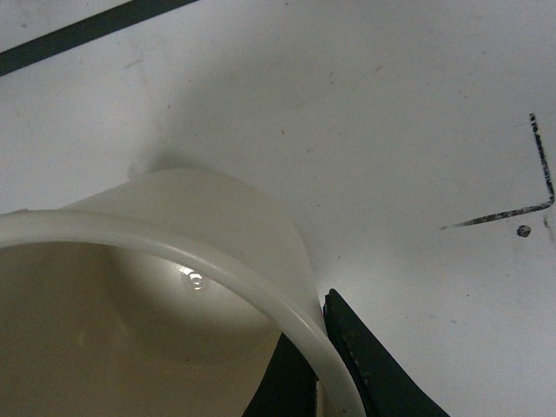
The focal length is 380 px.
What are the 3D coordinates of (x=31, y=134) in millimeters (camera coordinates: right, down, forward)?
(-123, -37, 185)

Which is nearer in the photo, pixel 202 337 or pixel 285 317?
pixel 285 317

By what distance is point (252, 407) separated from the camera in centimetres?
6.2

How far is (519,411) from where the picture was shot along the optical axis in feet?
0.478

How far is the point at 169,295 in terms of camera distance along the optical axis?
151 millimetres

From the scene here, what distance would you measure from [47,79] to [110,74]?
35mm

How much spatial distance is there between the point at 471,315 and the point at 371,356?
0.319 ft

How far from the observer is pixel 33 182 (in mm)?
185

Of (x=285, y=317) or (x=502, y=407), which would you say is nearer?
(x=285, y=317)

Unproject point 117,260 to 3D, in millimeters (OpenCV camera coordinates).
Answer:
(-62, 20, 144)

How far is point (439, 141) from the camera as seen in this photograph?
15.2 cm

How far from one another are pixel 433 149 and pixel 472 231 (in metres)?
0.036

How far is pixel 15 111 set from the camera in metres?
0.187

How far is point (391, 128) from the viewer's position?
15.5 cm

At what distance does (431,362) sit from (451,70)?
0.117 metres

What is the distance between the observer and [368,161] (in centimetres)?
15.6

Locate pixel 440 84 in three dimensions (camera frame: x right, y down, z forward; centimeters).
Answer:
(6.5, -5.0, 15.2)

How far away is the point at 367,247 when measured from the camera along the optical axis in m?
0.156

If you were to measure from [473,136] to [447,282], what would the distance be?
5.9 cm

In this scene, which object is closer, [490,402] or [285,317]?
[285,317]
